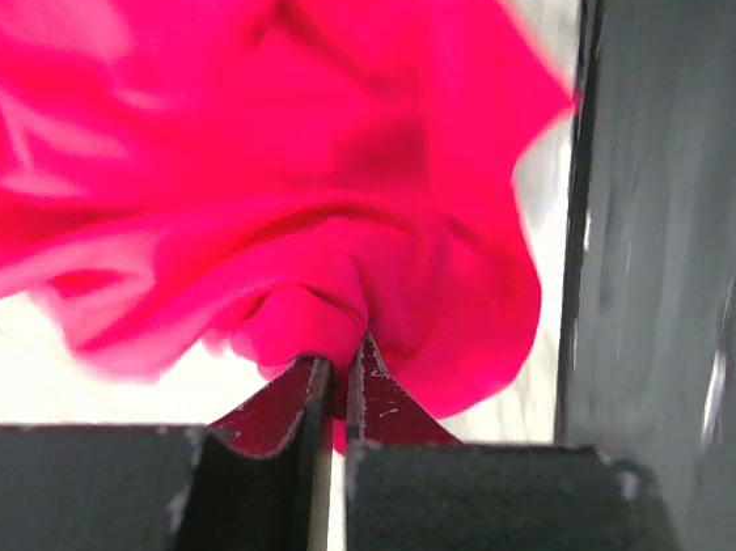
Out of the spot at pixel column 128, row 395 and the spot at pixel column 184, row 189, which is closer in?
A: the spot at pixel column 128, row 395
B: the spot at pixel column 184, row 189
Answer: B
Guess how far the spot at pixel column 717, row 538 is from the lens.
A: 7 inches
B: 10 inches
Answer: B
Of the spot at pixel column 113, row 244 and the spot at pixel column 24, row 453, which sits deeper in the scene?
A: the spot at pixel column 113, row 244
B: the spot at pixel column 24, row 453
Answer: A
Check whether the distance from the camera to the spot at pixel column 566, row 347 exceeds 20 inches.
A: No
B: Yes
Answer: A
how far apart the spot at pixel column 184, row 189 and the spot at pixel column 128, row 395
A: 7 inches
B: 12 inches
Answer: A
Give me the direct distance from the spot at pixel column 586, row 335 to the spot at pixel column 717, row 538.
Answer: 5 inches.
If you stretched a string from the spot at pixel column 113, row 244 straight to the spot at pixel column 24, row 453, how long would it be?
A: 7 inches
B: 4 inches
Answer: A
Looking at this photo, what's the depth of the spot at pixel column 586, row 335?
A: 24 inches
B: 10 inches
C: 15 inches
Answer: B
